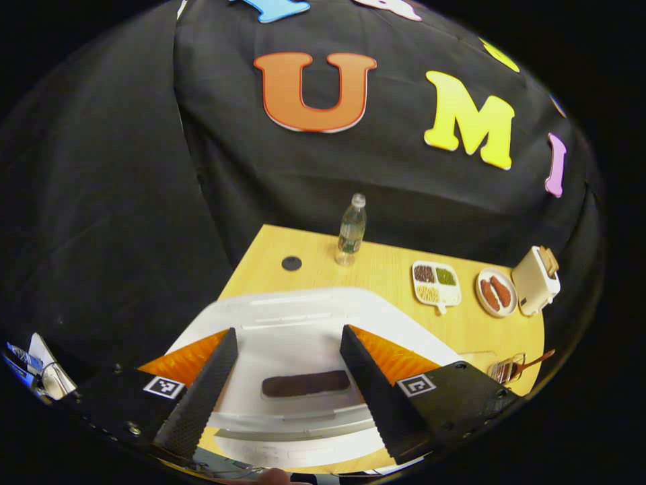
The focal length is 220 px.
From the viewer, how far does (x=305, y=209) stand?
0.636 meters

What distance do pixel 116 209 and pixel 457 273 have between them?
0.960 meters

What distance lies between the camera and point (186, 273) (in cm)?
67.3

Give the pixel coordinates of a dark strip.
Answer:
(305, 384)

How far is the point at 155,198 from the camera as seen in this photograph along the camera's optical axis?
0.461 meters

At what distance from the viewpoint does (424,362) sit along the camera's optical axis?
0.095 meters

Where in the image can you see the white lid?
(295, 316)

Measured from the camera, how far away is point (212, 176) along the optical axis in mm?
596

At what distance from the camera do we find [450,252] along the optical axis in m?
0.696

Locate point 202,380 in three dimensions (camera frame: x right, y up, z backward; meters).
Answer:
(-0.055, -0.076, -0.071)

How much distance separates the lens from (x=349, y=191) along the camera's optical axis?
0.587 m

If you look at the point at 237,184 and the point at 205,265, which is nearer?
the point at 237,184

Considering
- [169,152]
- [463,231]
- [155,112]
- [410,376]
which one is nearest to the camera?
[410,376]

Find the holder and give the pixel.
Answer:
[507,369]

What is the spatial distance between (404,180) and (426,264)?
0.266 metres

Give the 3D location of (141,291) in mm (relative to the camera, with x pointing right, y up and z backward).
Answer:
(-600, -188, -512)

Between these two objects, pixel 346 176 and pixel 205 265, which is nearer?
pixel 346 176

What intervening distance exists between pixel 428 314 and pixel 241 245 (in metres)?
0.709

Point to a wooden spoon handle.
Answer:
[539,360]

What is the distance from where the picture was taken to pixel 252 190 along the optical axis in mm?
629

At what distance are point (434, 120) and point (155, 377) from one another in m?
0.669
